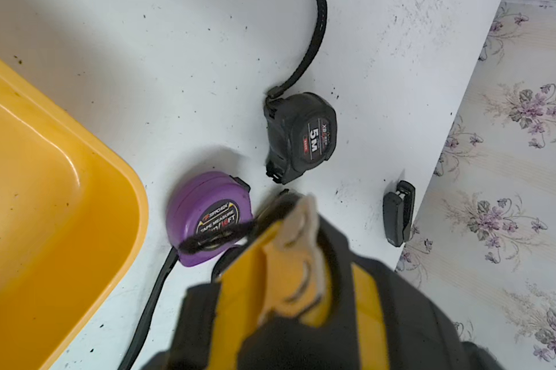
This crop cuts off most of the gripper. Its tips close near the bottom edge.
| jaw tip to the purple tape measure at (205, 215) distance (cm) | 23.0 |
| the black tape measure at (304, 134) left/right of gripper | left |
| the black tape measure at (304, 134) forward separation from the fingertips along the tool axis (cm) | 25.6 |
